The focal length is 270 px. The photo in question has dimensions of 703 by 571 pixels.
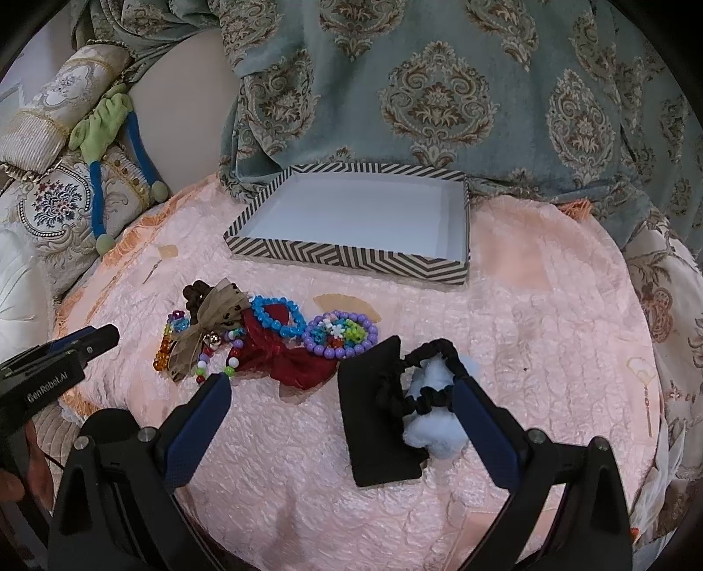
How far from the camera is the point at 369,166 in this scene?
43.6 centimetres

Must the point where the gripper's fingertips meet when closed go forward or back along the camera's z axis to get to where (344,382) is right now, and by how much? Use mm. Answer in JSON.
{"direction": "forward", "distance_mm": 65}

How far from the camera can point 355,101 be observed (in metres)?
0.40

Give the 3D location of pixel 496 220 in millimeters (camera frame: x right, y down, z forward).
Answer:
(242, -124, 353)

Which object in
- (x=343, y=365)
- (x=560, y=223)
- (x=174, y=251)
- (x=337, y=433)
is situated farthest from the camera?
(x=174, y=251)

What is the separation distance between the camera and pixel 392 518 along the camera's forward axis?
13.7 cm

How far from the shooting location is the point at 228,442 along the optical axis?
19.2 centimetres

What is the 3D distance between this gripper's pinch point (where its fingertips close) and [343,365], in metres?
0.08

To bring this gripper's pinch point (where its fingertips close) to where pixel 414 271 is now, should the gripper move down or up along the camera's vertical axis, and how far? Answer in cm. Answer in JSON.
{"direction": "up", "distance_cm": 6.8}

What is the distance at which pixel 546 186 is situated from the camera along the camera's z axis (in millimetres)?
350

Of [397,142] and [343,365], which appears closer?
[343,365]

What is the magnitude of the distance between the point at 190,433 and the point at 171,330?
0.838 ft

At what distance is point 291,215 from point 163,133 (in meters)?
0.62

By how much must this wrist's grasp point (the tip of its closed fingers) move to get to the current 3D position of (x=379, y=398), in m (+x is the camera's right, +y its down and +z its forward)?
(0.024, 0.026, 0.034)

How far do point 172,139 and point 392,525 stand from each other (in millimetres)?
954

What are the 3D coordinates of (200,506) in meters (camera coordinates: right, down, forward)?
(-0.116, 0.171, 0.151)

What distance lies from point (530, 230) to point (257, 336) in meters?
0.41

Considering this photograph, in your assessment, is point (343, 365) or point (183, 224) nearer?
point (343, 365)

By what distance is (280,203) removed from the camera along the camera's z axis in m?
0.45

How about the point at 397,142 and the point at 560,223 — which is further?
the point at 397,142

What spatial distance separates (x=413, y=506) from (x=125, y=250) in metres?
0.68

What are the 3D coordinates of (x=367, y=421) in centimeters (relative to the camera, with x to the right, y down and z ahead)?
(1.8, 8.0, 16.5)

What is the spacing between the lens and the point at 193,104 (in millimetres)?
502

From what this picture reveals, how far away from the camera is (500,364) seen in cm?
20.8

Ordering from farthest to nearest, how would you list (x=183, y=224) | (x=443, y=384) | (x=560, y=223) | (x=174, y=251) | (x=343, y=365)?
1. (x=183, y=224)
2. (x=174, y=251)
3. (x=560, y=223)
4. (x=343, y=365)
5. (x=443, y=384)

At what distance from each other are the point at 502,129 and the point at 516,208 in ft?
0.49

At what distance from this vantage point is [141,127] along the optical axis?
22.26 inches
